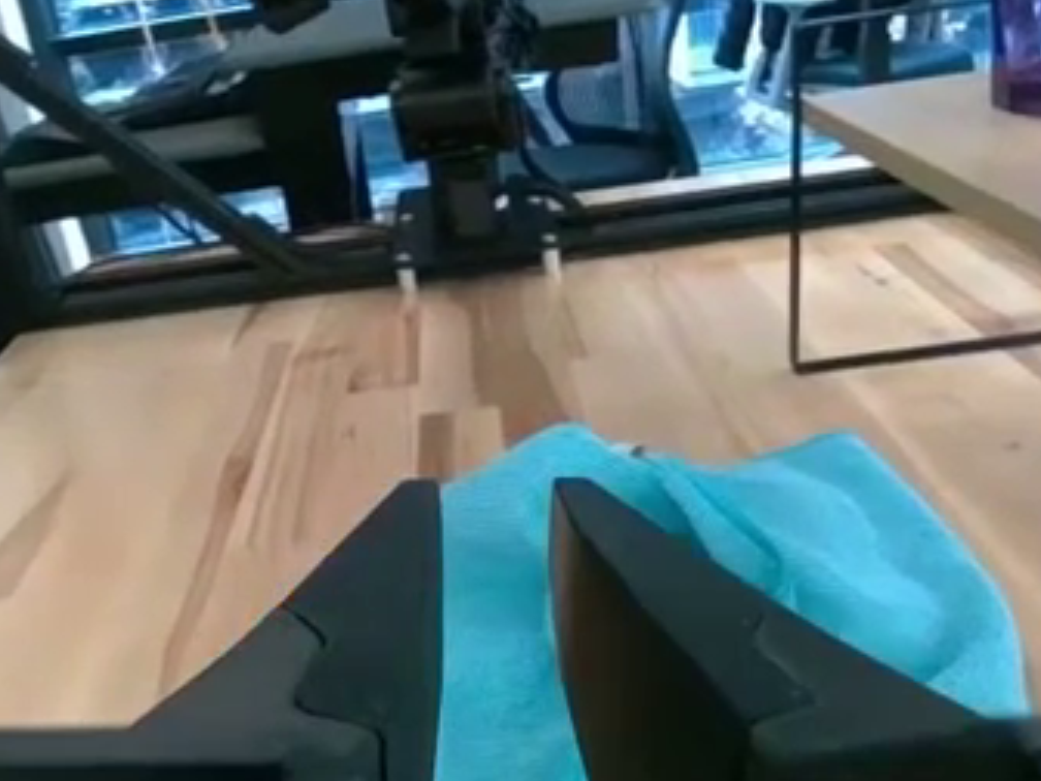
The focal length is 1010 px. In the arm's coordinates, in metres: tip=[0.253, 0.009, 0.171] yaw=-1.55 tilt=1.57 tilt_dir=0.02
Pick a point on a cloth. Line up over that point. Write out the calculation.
Cloth: at (494, 534)
Spot straight below the gripper: below the image
Error right in the image ≈ 0.001 m
Error up in the image ≈ 0.215 m
Image right, in the arm's axes = (cos(yaw), sin(yaw)) = (cos(-1.55), sin(-1.55)) = (0.021, -1.000)
Image up, in the arm's axes = (-sin(yaw), cos(yaw)) = (1.000, 0.021)
Move = error right × image right + error up × image up = 0.001 × (0.021, -1.000) + 0.215 × (1.000, 0.021) = (0.215, 0.004) m
New position = tip + move = (0.253, 0.009) + (0.215, 0.004) = (0.468, 0.013) m
Length of the move = √(0.215² + 0.004²) = 0.215 m
Lined up to begin with (within 0.02 m)? 0.215 ≥ 0.02, so no
